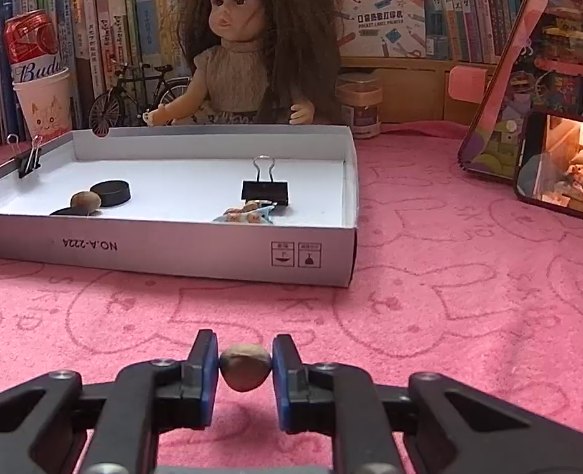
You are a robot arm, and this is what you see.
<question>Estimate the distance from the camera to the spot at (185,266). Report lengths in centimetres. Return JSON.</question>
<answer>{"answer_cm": 25.6}</answer>
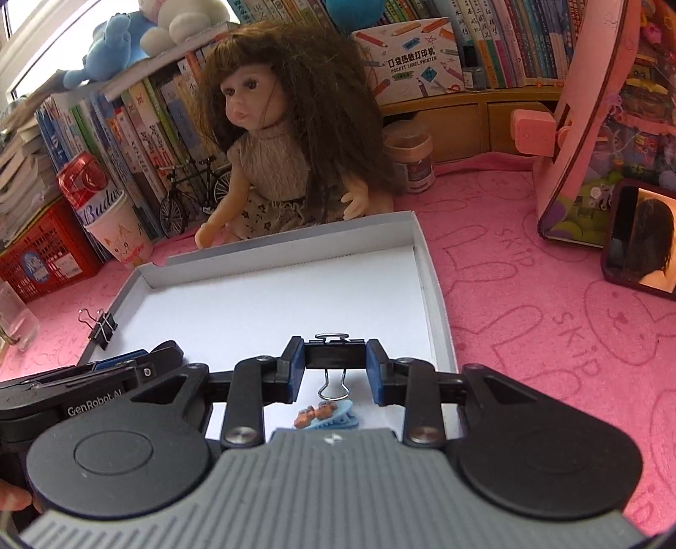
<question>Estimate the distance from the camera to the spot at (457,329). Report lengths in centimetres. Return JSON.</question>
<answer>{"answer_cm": 19.5}</answer>
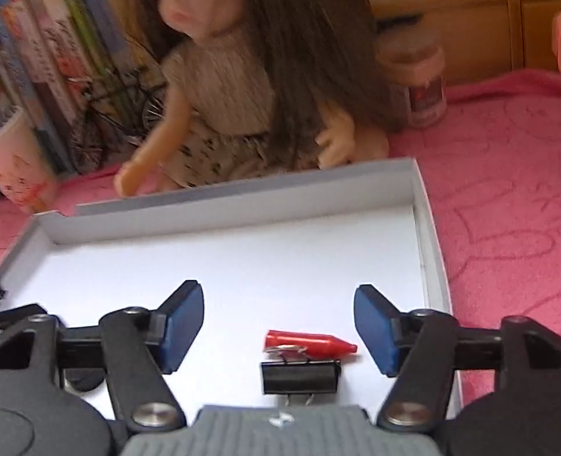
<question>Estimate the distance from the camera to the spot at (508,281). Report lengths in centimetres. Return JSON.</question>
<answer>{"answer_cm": 20.2}</answer>
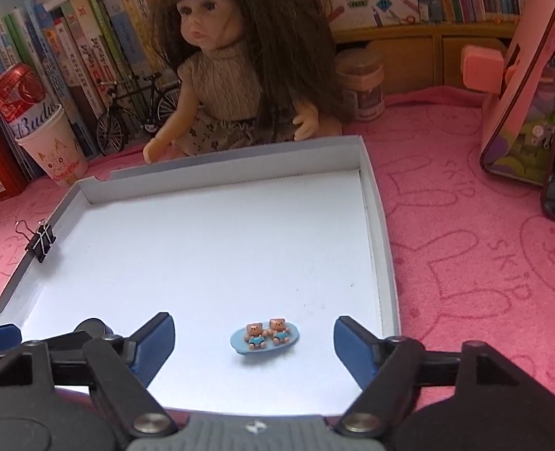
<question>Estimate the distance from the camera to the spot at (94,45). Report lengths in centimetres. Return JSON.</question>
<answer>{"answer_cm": 39.1}</answer>
